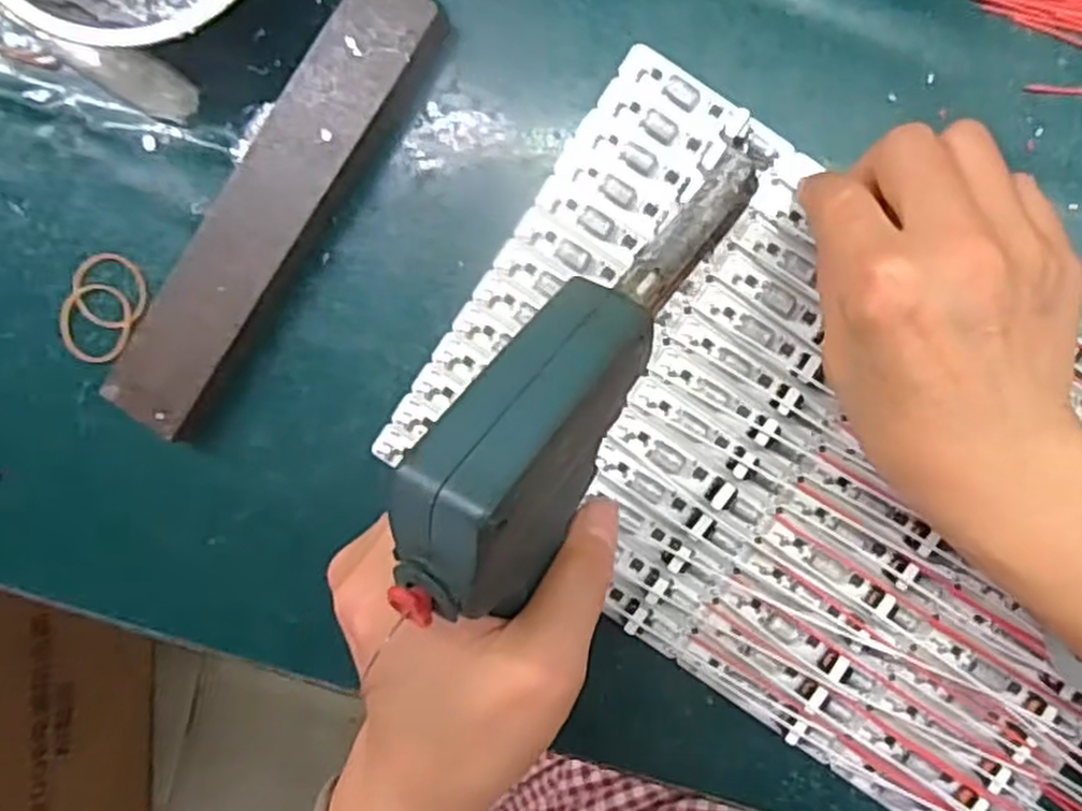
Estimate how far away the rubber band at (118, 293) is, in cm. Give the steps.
Edges: (67, 297), (149, 297)
True span: about 3.3 cm
Apparent span = 149 - 67 = 82 px
Focal length: about 800 px
Distance = focal length * true span / apparent span = 800 * 3.3 / 82 = 32.2 cm
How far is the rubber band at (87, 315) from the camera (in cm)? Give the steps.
Edges: (97, 281), (97, 365)
True span: about 3.4 cm
Apparent span = 365 - 281 = 84 px
Distance = focal length * true span / apparent span = 800 * 3.4 / 84 = 32.4 cm
